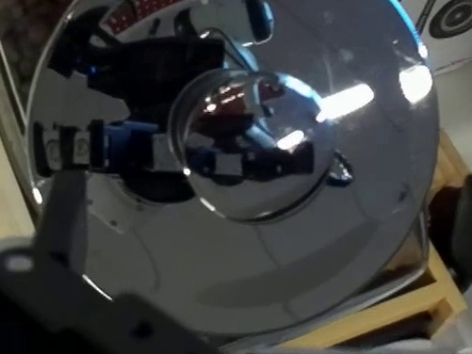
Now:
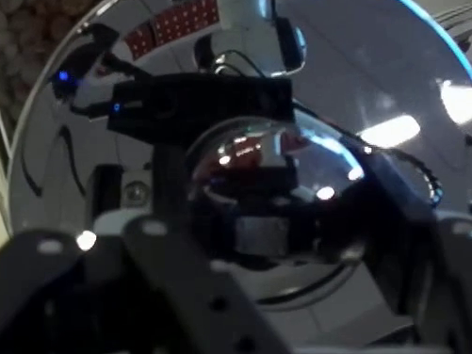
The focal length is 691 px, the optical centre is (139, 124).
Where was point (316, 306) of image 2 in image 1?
[292, 228]
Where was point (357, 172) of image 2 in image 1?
[324, 115]
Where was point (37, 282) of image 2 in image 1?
on the gripper
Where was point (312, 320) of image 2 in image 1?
[289, 239]
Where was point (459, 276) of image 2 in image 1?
on the gripper
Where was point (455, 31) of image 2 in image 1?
out of view
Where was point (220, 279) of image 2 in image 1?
on the gripper
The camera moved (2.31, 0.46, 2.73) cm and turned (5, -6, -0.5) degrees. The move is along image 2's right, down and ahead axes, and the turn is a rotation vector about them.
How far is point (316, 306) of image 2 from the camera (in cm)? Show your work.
In image 1: (292, 228)
Lens distortion: small
Without the rotation = (292, 228) rotated by (-5, 6, 0.5) degrees = (372, 297)
Parallax in x = 372 - 316 = 56 px
Pixels from centre = 372 - 139 = 233 px
Depth = (focal length * move right - pixels from centre * move ahead) / parallax = (691 * 2.31 - 233 * 2.73) / 56 = (1596.21 - 636.09) / 56 = 960.12 / 56 = 17.1 cm
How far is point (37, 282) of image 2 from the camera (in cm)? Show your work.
In image 1: it moves with the camera, so can't triangulate
Depth ≈ 10.8 cm
